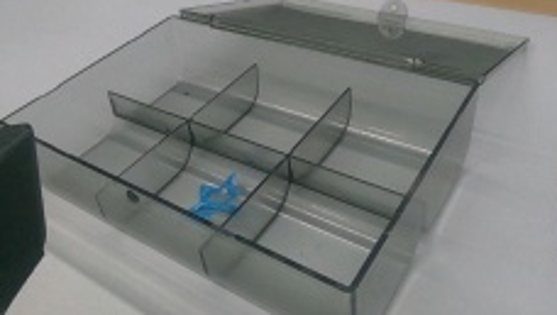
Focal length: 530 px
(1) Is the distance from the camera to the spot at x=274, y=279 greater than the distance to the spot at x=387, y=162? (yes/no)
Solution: no
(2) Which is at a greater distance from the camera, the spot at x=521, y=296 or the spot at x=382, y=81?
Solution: spot at x=382, y=81
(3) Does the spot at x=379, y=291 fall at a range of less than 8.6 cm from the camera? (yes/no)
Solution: no
